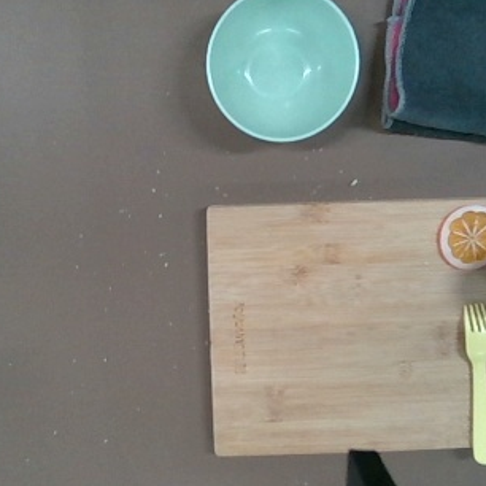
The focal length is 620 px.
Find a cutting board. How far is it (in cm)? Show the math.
Pixel: (337, 300)
Endpoints: (390, 200), (398, 449)
Span in the image = sqrt((398 - 390)**2 + (449 - 200)**2) = 249 px
Actual span ~ 23.7 cm
Depth = focal length * actual span / span in the image = 620 * 23.7 / 249 = 59.0 cm
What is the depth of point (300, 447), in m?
0.579
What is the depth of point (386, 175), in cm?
54.7
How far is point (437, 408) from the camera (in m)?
0.572
